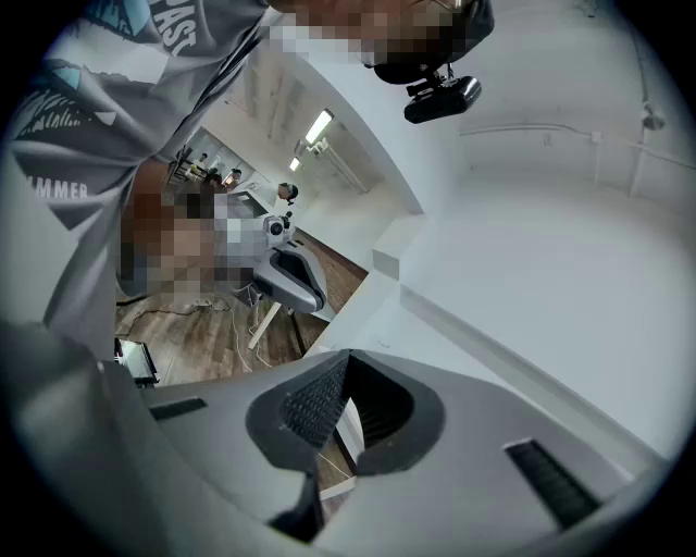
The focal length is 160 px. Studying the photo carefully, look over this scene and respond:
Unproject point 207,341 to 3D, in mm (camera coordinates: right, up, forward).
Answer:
(-1326, -596, 1182)

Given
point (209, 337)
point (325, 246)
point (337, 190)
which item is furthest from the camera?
point (337, 190)

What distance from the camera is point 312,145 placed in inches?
103.89

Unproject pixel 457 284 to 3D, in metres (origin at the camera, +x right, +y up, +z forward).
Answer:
(0.751, -0.055, 1.042)

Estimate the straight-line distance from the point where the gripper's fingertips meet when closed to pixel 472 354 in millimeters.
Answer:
1194

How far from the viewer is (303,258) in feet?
0.724

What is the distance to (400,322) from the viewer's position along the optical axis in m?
1.368

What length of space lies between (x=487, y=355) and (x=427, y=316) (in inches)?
20.67

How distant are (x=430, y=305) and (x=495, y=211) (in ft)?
3.181

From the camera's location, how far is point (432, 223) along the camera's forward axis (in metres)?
1.334

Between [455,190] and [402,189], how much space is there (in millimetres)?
679

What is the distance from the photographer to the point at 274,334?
80.44 inches

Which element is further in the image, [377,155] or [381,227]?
[381,227]

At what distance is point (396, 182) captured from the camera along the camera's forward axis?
3.983 ft

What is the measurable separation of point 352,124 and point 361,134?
3.63 inches

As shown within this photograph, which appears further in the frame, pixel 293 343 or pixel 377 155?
pixel 293 343

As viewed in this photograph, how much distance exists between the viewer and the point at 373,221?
236.9 cm

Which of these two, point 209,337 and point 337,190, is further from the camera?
point 337,190

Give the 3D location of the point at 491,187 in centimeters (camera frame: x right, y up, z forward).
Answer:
(132.5, 84.1, 116.1)

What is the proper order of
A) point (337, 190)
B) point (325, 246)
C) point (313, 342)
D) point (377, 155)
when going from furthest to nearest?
1. point (337, 190)
2. point (325, 246)
3. point (313, 342)
4. point (377, 155)

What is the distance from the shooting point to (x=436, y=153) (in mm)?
1153

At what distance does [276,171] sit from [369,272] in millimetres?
5572

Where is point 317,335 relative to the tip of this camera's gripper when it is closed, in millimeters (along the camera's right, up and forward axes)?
(-440, -732, 1993)

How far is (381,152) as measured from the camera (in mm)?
1014

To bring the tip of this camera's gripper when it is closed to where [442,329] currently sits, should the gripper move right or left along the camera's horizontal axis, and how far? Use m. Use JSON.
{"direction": "right", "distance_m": 0.686}

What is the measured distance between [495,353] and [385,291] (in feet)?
3.129

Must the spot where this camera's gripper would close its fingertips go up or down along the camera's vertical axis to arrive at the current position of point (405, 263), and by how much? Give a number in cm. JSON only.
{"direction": "up", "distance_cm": 16.0}
